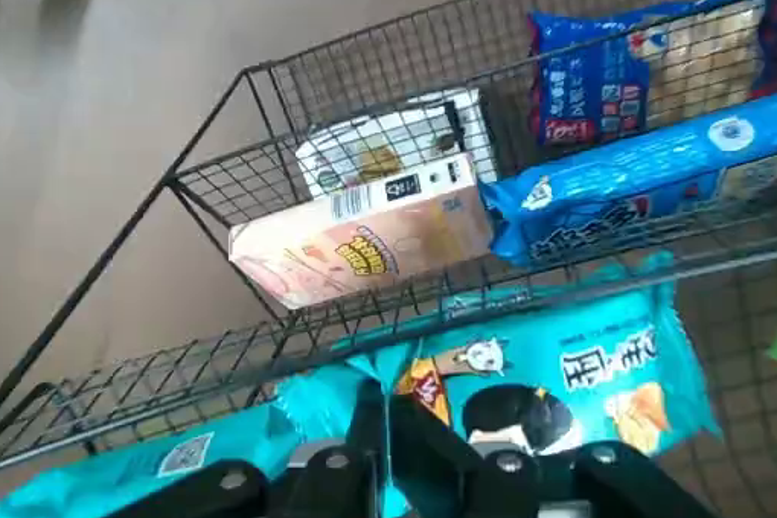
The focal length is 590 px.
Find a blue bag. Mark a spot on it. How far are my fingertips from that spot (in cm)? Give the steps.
Where the fingertips would meet: pixel (399, 408), depth ≈ 15.6 cm
Blue bag: pixel (725, 154), depth ≈ 31.2 cm
Ahead = object depth − fingertip depth = 31.2 − 15.6 = 15.6 cm
Right of the fingertips ≈ 16.5 cm
Down from the fingertips ≈ -8.0 cm
Straight-line distance = √(ahead² + right² + down²) = √(15.6² + 16.5² + (-8.0)²) = 24.1 cm
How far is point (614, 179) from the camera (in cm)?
32.3
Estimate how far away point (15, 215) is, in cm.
58.2
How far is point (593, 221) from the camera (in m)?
0.338
